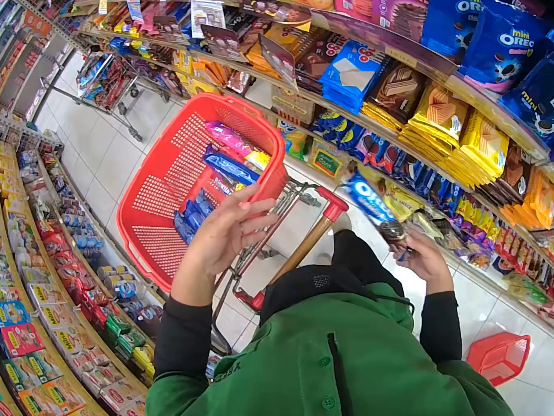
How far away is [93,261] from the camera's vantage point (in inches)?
46.24

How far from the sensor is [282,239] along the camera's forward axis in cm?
113.8

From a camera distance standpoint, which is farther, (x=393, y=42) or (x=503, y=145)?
(x=503, y=145)

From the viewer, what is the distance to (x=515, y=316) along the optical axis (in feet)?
2.570

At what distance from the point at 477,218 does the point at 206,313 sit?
2.550ft

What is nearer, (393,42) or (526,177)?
(393,42)

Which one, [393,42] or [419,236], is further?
[419,236]

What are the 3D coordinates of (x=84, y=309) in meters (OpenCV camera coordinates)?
(-0.839, 0.439, 0.765)

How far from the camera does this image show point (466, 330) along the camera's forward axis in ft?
3.022

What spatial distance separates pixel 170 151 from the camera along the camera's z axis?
554mm

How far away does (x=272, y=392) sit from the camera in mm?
182

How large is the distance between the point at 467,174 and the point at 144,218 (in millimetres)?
732

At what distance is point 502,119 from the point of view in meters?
0.232

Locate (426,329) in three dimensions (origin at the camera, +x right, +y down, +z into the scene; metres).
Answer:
(0.258, 0.217, 0.343)

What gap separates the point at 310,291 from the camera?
385mm

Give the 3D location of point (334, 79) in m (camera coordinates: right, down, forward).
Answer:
(0.105, -0.244, 0.419)

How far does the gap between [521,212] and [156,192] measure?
2.735 feet

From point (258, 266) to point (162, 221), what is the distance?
54.6cm

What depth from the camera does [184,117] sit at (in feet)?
1.697

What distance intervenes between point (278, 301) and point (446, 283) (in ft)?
0.956

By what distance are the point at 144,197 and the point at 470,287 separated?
1394 mm
